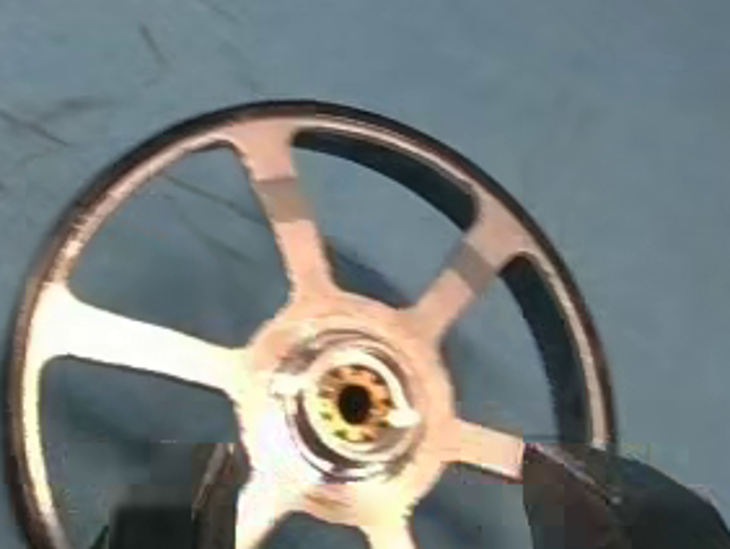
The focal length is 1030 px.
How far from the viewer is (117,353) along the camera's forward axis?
0.426 feet

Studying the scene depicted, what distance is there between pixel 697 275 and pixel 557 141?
4.0cm

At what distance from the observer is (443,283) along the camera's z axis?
0.439ft

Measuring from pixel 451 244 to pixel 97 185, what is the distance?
0.264 feet

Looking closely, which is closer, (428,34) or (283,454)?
(283,454)

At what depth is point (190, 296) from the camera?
0.16m

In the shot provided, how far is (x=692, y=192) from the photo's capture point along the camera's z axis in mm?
230

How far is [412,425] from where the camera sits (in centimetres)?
13.4

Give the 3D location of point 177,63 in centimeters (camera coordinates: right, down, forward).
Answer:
(-3.4, -3.8, 18.7)

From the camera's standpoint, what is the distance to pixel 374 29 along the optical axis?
0.22m

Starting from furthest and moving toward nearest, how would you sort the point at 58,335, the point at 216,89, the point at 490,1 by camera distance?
the point at 490,1 > the point at 216,89 > the point at 58,335

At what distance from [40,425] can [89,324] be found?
2.0cm

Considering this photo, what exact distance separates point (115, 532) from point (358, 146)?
7.5 cm

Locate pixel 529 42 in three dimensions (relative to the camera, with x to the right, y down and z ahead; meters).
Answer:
(0.036, -0.050, 0.233)

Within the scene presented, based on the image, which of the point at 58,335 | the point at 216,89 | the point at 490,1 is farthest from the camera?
the point at 490,1

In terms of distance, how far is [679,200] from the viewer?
22.7 cm

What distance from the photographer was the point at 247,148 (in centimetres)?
13.1

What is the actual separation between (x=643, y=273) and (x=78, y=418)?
0.389 ft

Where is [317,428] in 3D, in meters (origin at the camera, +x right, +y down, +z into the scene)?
(-0.006, 0.020, 0.131)

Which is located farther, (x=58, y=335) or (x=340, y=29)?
(x=340, y=29)

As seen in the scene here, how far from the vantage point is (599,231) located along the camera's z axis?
210 mm
